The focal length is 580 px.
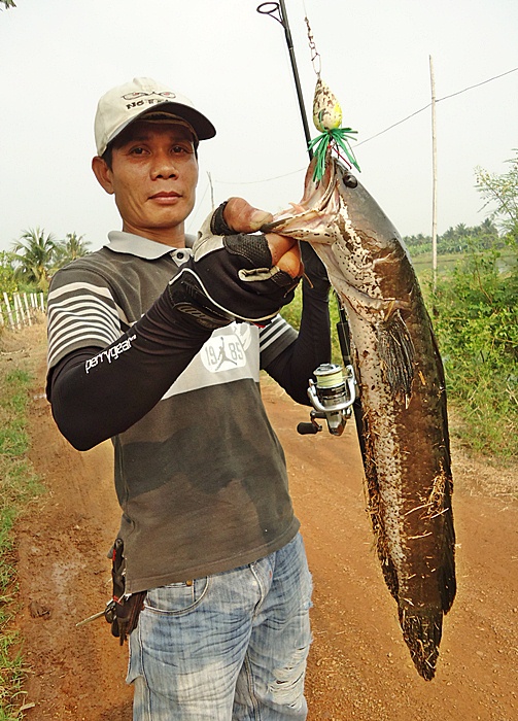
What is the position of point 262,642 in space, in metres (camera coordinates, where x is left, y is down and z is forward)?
(-0.01, 1.06, 2.20)

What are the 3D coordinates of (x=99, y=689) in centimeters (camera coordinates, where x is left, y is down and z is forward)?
(100, 207, 366)

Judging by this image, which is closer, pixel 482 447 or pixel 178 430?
pixel 178 430

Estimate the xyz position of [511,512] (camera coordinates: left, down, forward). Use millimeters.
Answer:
(-2291, 1379, 5285)

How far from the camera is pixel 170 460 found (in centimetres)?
195

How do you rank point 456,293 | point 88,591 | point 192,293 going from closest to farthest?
point 192,293 → point 88,591 → point 456,293

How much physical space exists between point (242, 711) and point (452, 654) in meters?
2.08

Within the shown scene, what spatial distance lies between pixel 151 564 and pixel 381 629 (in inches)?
108

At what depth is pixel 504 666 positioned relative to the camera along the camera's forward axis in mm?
3619

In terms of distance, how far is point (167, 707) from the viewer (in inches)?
74.4

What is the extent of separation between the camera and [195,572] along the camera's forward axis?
1921 millimetres

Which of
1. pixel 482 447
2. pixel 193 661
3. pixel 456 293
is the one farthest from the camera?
pixel 456 293

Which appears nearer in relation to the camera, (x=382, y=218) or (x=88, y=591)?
(x=382, y=218)

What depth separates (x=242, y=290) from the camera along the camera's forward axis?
148 centimetres

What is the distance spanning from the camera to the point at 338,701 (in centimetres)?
351

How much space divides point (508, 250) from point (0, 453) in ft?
24.2

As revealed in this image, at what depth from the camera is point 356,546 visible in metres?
5.05

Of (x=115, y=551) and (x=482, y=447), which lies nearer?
(x=115, y=551)

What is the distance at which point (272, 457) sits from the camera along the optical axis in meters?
2.19

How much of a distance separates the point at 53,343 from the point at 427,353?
1.14 meters

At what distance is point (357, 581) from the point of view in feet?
15.1

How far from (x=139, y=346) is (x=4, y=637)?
11.8ft

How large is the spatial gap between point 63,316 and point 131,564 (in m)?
0.86
